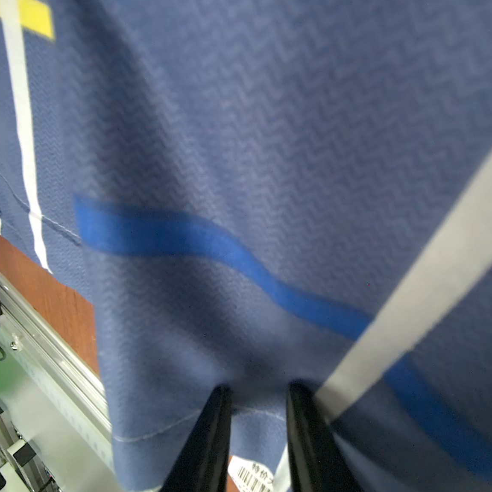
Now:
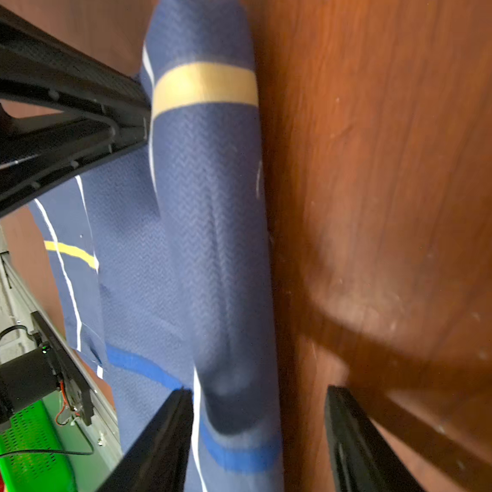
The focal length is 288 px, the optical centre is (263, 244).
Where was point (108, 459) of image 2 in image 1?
[27, 365]
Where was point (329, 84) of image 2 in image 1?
out of view
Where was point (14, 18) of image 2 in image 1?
out of view
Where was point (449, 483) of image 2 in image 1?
out of view
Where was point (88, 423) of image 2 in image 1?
out of view
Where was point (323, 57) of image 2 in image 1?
out of view
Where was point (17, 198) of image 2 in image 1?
moved
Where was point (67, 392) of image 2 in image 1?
out of view
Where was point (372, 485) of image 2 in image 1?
on the gripper
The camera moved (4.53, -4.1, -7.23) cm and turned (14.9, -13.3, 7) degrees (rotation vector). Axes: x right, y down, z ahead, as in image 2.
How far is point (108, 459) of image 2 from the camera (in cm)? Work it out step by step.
In image 1: (27, 365)
Lens distortion: small, but non-square pixels can throw off triangulation
Depth by eye ≈ 36.2 cm
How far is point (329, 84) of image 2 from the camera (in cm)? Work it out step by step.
In image 1: out of view, so can't triangulate
Depth by eye ≈ 7.4 cm
